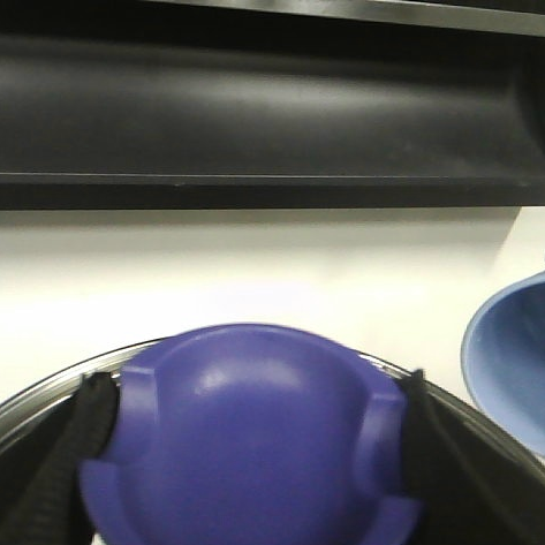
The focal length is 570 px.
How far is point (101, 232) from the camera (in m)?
0.407
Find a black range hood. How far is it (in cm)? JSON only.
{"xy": [105, 104], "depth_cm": 35.9}
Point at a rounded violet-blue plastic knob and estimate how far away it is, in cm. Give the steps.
Pixel: (256, 440)
Edges: (111, 438), (399, 438)
Size in the image = 399 − 111 = 288 px
True size ≈ 5.2 cm
Depth = focal length × true size ÷ size in the image = 570 × 5.2 ÷ 288 = 10.3 cm
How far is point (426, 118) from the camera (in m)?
0.421
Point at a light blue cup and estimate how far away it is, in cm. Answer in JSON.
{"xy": [543, 346], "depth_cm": 26.1}
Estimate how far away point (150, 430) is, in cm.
10.6
